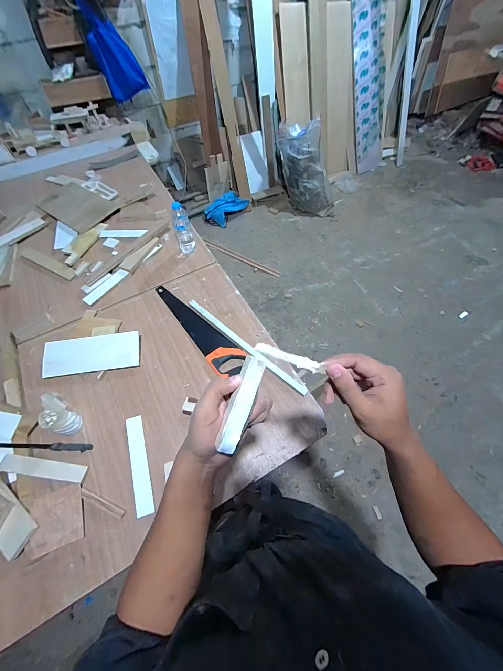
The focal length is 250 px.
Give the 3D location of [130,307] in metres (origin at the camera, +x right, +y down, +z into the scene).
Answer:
(-0.471, -0.109, 0.995)

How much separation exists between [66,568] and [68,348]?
59.9 cm

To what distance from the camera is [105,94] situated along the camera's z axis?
174.4 cm

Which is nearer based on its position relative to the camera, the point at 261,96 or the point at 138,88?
the point at 138,88

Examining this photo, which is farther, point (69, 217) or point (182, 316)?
point (69, 217)

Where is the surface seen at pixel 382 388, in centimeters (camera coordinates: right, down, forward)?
(14.2, 5.7, 27.7)

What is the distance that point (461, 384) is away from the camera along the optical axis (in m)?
1.566

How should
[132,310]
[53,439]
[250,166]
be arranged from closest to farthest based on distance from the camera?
[53,439] → [132,310] → [250,166]

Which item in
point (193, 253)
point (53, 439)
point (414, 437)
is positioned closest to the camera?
point (414, 437)

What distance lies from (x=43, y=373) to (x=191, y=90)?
8.186 feet

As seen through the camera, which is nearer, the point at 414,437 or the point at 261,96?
the point at 414,437

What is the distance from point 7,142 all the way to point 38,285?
1018 millimetres

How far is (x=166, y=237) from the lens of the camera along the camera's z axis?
1161 millimetres

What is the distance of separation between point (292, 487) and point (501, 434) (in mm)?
1213

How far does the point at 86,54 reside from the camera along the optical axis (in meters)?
1.604

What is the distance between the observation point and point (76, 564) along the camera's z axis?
2.068 feet

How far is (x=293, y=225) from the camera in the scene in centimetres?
241.6

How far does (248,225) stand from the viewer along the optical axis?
7.939 ft

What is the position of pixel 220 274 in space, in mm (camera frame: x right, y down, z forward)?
(-130, -254, 1065)

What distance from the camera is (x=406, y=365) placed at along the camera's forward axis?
62.02 inches

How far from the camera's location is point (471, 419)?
57.85 inches

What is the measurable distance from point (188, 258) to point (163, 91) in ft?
6.164

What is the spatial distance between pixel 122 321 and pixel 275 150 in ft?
7.656
